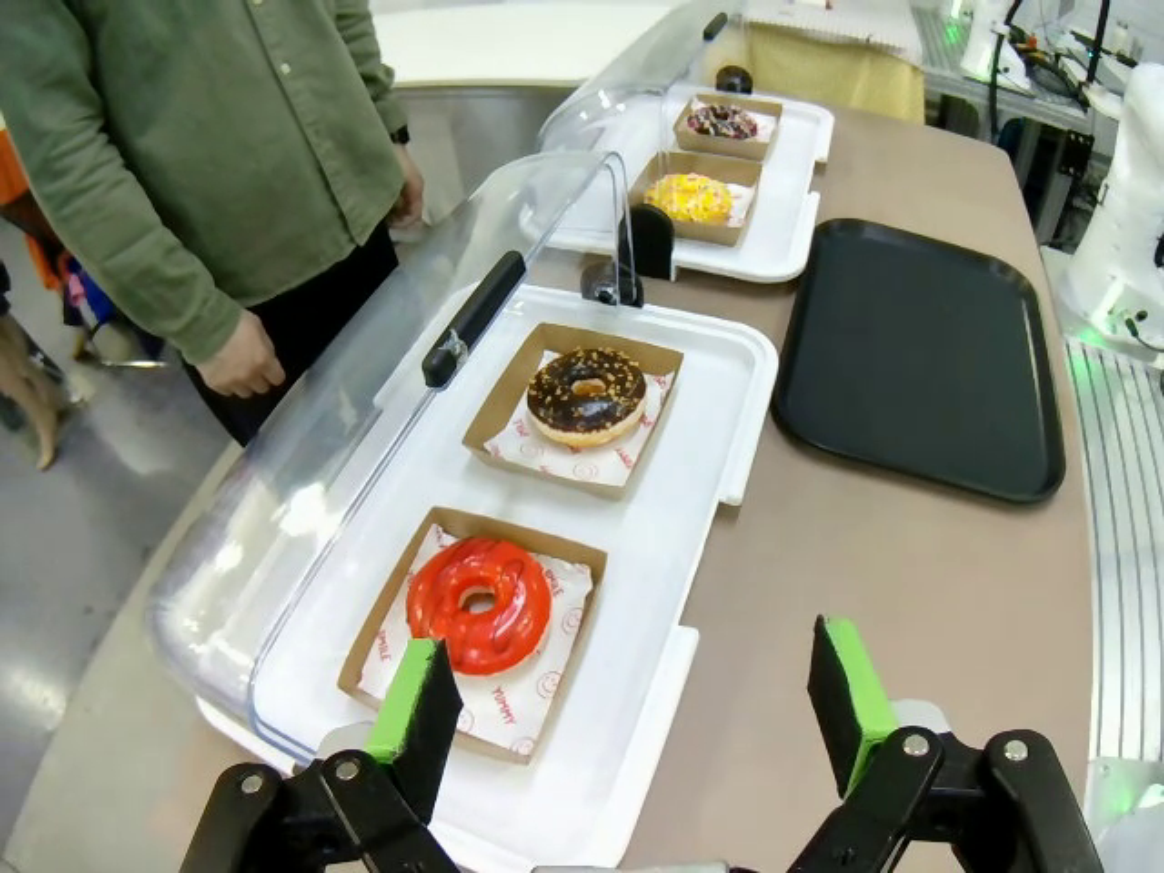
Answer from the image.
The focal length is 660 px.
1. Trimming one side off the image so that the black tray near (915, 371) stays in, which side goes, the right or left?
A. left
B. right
A. left
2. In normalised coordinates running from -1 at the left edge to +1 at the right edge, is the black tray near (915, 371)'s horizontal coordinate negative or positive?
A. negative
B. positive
B. positive
